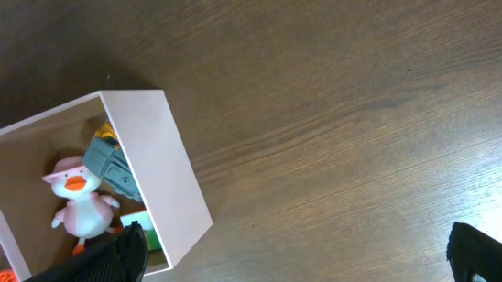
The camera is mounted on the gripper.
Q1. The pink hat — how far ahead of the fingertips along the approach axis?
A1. Roughly 245 mm.

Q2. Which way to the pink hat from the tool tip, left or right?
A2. Left.

